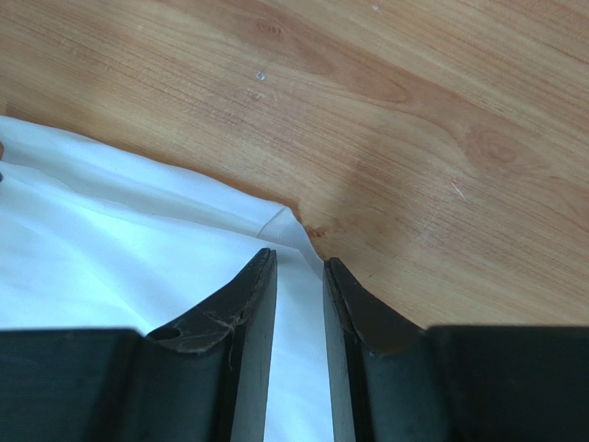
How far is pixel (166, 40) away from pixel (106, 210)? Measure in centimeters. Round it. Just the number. 7
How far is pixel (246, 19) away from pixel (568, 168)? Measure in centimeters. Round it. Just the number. 12
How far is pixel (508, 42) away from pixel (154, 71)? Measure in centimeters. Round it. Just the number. 12
